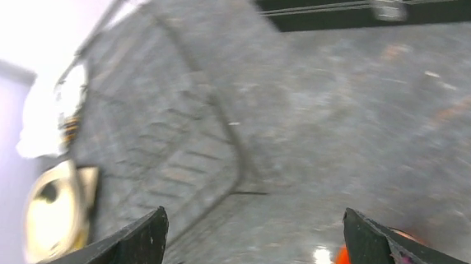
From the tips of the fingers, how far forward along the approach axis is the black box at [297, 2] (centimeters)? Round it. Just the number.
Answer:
33
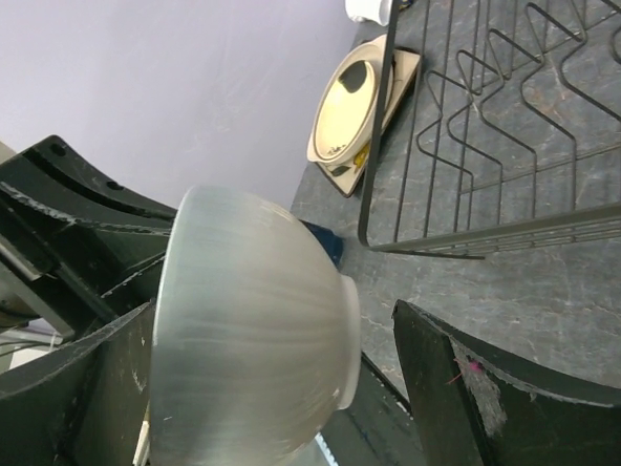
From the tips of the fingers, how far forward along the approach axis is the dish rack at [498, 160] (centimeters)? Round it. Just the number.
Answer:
23
